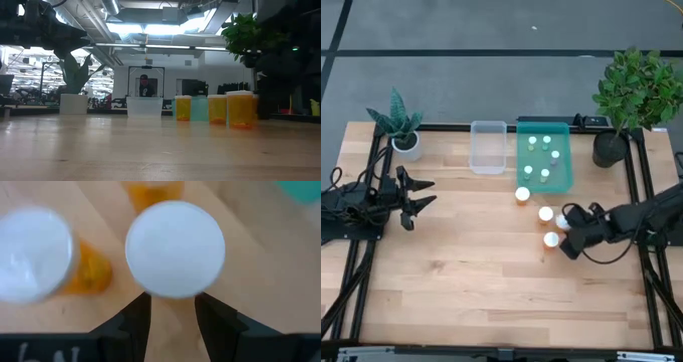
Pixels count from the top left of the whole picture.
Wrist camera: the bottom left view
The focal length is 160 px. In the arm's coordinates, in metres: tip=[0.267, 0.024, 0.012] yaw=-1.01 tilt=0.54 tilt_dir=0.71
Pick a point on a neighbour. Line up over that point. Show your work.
Neighbour: at (32, 253)
Going straight down, the gripper lands at: (176, 298)
Gap right in the image ≈ -0.066 m
Gap up in the image ≈ 0.020 m
Image right, in the arm's axes = (cos(yaw), sin(yaw)) = (cos(-1.01), sin(-1.01)) = (0.532, -0.847)
Image up, in the arm's axes = (-sin(yaw), cos(yaw)) = (0.847, 0.532)
Move = gap right · image right + gap up · image up = -0.066 · (0.532, -0.847) + 0.020 · (0.847, 0.532) = (-0.018, 0.067) m
New position = tip + move = (0.267, 0.024) + (-0.018, 0.067) = (0.249, 0.091) m
Distance to move = √((-0.018)² + 0.067²) = 0.069 m
Lined up before the move (within 0.02 m)? 0.069 ≥ 0.02, so no
